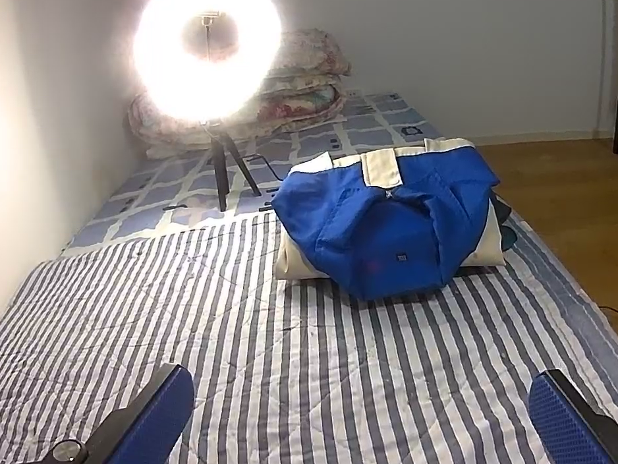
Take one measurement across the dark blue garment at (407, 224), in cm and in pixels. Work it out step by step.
Real size ≈ 27.7 cm
Edge pixels: (293, 240), (488, 213)
Size in pixels = √((488 − 293)² + (240 − 213)²) = 197 px
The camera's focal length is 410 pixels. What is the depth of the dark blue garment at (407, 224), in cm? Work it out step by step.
Distance from the camera = focal length × real size ÷ size in pixels = 410 × 27.7 ÷ 197 = 57.6 cm
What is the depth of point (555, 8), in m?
1.651
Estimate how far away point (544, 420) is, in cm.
10.4
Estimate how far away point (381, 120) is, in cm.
137.6
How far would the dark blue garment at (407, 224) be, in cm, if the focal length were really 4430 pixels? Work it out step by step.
Distance from the camera = focal length × real size ÷ size in pixels = 4430 × 27.7 ÷ 197 = 622.9 cm
